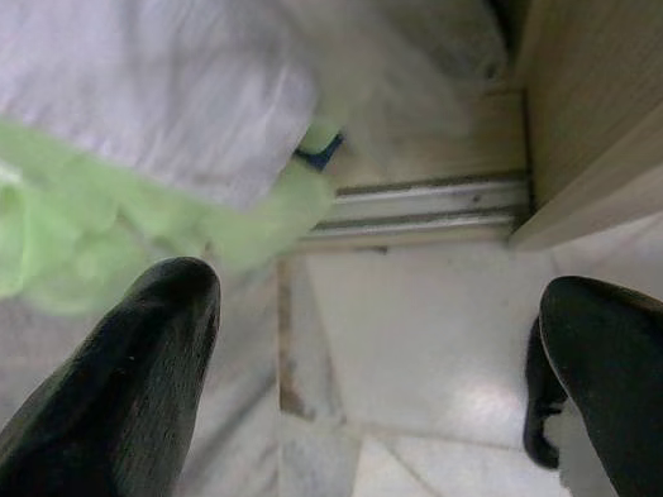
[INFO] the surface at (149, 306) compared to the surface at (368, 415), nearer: The surface at (149, 306)
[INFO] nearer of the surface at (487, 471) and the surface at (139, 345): The surface at (139, 345)
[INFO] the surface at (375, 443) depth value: 651 millimetres
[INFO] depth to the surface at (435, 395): 639 millimetres
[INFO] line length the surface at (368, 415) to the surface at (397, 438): 46 millimetres
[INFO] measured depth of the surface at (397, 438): 643 millimetres
